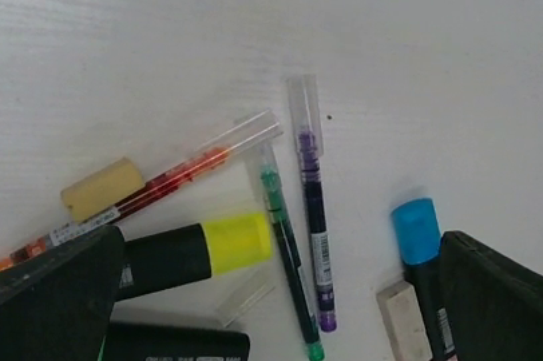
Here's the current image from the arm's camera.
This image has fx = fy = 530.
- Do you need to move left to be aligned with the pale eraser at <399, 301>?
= Nope
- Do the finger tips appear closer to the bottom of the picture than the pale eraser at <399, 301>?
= Nope
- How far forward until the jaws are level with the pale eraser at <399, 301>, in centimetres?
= 5.6
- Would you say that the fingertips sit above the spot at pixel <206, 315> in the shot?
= Yep
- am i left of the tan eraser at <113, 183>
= Nope
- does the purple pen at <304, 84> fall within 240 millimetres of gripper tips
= Yep
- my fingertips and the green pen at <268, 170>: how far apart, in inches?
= 4.6
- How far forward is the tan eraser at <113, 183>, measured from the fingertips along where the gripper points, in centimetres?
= 5.4
